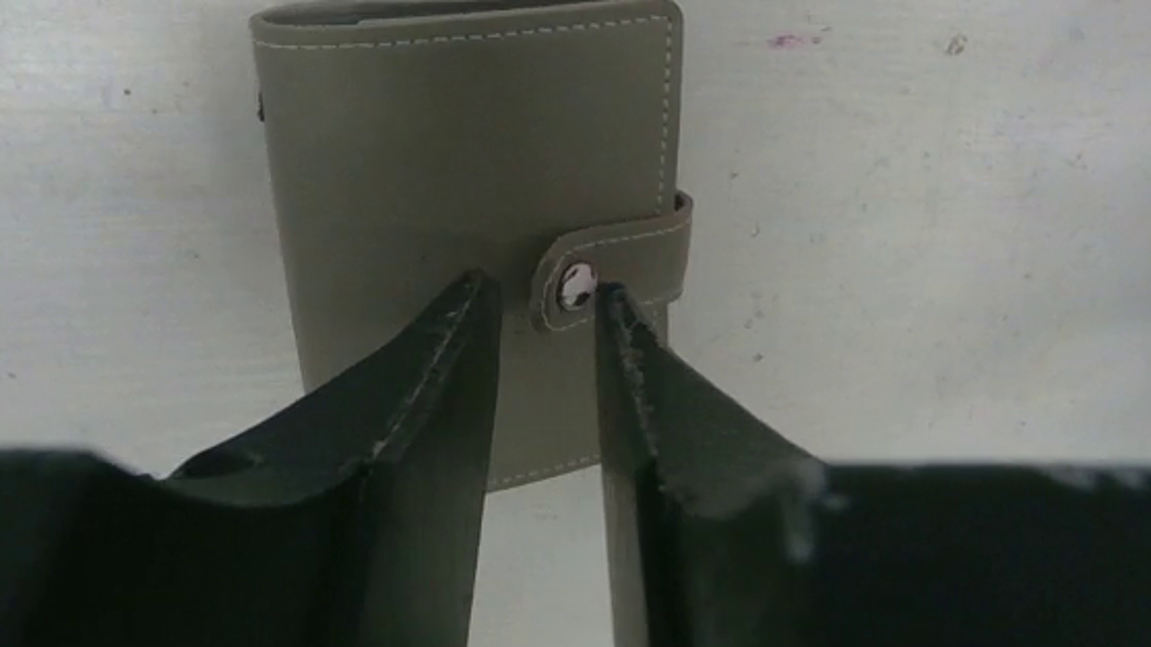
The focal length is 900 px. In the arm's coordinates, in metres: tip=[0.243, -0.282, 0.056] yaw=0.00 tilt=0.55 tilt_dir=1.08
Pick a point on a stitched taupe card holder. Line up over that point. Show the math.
Stitched taupe card holder: pixel (472, 118)
Going straight down, the gripper lands at: (513, 234)
Gap right in the image ≈ -0.007 m
Gap up in the image ≈ 0.023 m
Image right, in the arm's axes = (cos(yaw), sin(yaw)) = (cos(0.00), sin(0.00)) = (1.000, 0.000)
Image up, in the arm's axes = (-sin(yaw), cos(yaw)) = (0.000, 1.000)
Move = gap right × image right + gap up × image up = -0.007 × (1.000, 0.000) + 0.023 × (0.000, 1.000) = (-0.007, 0.023) m
Target = tip + move = (0.243, -0.282) + (-0.007, 0.023) = (0.236, -0.259) m
Length of the move = √((-0.007)² + 0.023²) = 0.024 m
Lined up before the move (within 0.02 m)? 0.024 ≥ 0.02, so no
